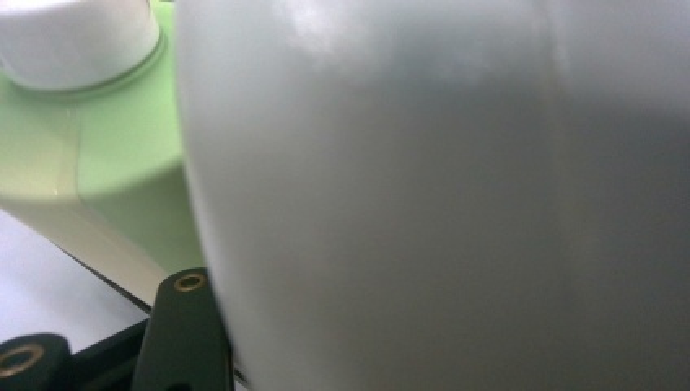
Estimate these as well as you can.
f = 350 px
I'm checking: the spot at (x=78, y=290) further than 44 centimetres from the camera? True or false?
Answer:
false
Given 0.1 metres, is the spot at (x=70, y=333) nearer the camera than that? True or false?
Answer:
false
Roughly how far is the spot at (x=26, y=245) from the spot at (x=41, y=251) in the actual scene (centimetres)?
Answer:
They're about 1.4 centimetres apart.
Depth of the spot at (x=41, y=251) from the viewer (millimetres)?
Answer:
Depth: 262 millimetres.
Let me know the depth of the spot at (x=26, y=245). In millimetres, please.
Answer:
I'd estimate 264 millimetres.
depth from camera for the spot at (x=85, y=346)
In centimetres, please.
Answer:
Maybe 22.7 centimetres.
